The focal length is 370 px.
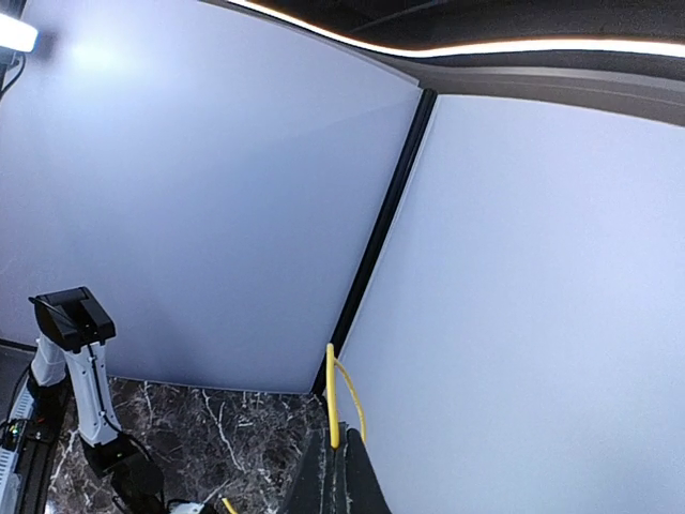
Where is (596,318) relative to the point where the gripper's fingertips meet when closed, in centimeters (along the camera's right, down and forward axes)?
(38.2, 3.6, 33.8)

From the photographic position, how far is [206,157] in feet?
2.492

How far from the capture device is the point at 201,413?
2.734 feet

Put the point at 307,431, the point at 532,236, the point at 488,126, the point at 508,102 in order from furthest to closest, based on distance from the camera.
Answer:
1. the point at 307,431
2. the point at 488,126
3. the point at 508,102
4. the point at 532,236

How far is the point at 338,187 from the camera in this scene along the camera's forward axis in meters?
0.902

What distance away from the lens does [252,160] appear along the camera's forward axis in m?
0.799

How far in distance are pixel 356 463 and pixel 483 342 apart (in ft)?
2.025

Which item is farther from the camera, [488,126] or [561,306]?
[488,126]

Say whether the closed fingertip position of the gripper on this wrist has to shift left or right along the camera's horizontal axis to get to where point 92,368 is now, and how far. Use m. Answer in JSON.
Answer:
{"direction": "left", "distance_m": 0.358}

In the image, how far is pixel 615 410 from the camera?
369 millimetres

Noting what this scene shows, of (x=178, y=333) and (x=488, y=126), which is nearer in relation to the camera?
(x=488, y=126)

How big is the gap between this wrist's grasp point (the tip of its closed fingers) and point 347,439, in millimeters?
12

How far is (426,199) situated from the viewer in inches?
33.45

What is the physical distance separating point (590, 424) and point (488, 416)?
0.197 meters

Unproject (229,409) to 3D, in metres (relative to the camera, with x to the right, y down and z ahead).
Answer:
(-0.272, 0.401, 0.890)

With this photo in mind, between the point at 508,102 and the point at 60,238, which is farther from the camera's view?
the point at 60,238

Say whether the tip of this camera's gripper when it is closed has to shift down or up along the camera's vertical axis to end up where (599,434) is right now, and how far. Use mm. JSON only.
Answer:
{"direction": "down", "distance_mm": 195}

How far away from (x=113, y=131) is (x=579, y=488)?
3.494ft

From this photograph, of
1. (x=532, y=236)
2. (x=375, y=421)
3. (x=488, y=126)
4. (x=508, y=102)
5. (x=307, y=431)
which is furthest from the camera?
(x=307, y=431)

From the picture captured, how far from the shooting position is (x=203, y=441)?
75.3 cm

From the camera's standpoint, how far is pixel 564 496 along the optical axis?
39.1cm

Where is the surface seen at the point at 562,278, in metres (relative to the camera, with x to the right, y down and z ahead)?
(0.359, 0.033, 0.497)

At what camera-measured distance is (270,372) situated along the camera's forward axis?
41.53 inches

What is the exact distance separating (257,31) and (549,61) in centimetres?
58.4

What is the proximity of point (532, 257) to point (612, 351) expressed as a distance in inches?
8.41

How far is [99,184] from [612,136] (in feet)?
3.237

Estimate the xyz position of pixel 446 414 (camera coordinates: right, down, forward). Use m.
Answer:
(0.226, 0.309, 0.656)
